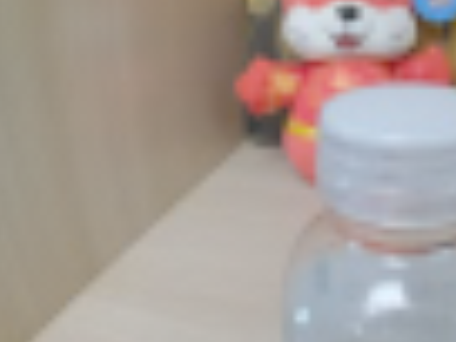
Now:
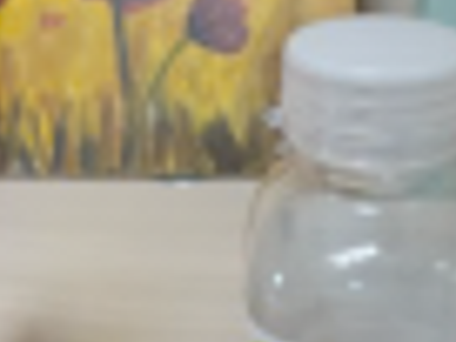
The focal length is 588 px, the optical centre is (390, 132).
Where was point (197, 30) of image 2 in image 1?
out of view
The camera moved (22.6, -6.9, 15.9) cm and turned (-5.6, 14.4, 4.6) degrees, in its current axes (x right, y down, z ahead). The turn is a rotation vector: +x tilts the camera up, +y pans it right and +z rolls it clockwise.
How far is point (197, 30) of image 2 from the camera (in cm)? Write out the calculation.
Match in image 1: out of view, so can't triangulate
Depth by eye ≈ 38.6 cm
